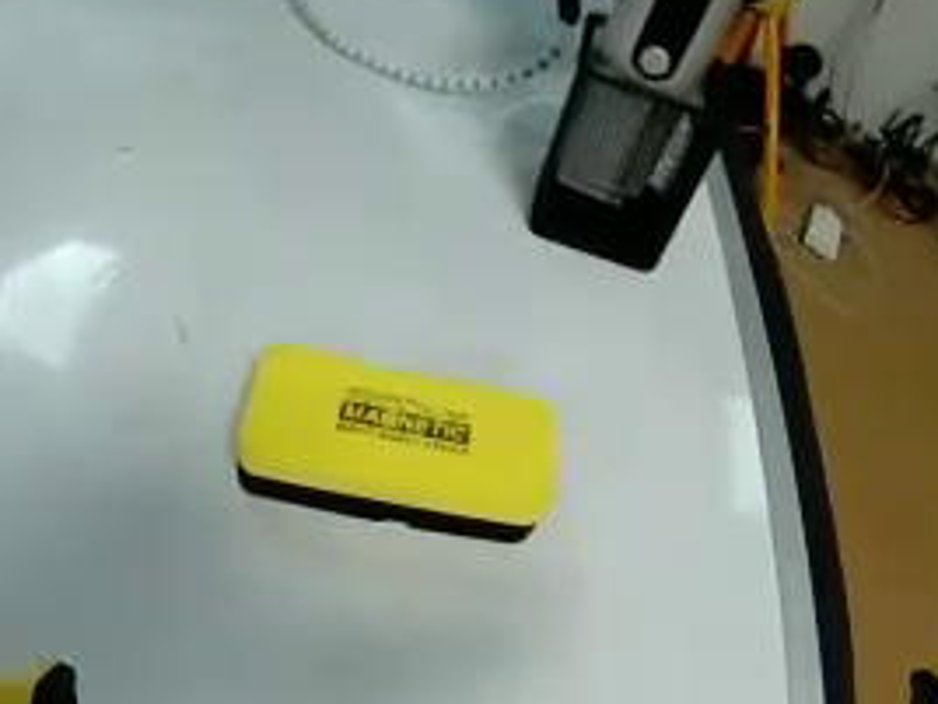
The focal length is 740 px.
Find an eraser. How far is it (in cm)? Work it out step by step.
Location: (397, 436)
Edge pixels: (239, 410), (558, 478)
Apparent span = sqrt((558 - 239)**2 + (478 - 410)**2) = 326 px
Real span ~ 11.5 cm
Distance from the camera = focal length * real span / apparent span = 740 * 11.5 / 326 = 26.1 cm
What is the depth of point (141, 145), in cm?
34.3
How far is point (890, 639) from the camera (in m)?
1.189
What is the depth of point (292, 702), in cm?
20.6
